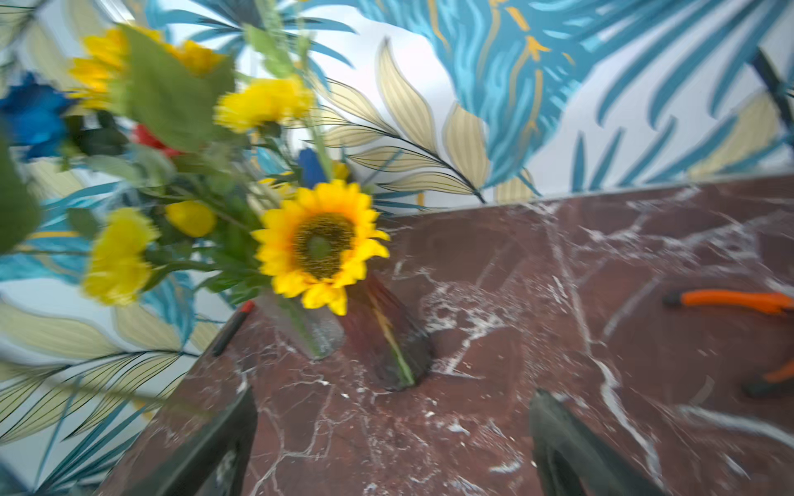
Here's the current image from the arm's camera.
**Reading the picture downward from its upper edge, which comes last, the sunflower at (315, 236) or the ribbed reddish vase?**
the ribbed reddish vase

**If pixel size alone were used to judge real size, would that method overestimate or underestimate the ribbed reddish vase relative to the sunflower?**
underestimate

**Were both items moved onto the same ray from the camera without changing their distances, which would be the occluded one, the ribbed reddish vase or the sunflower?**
the ribbed reddish vase

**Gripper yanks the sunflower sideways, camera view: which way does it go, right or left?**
right

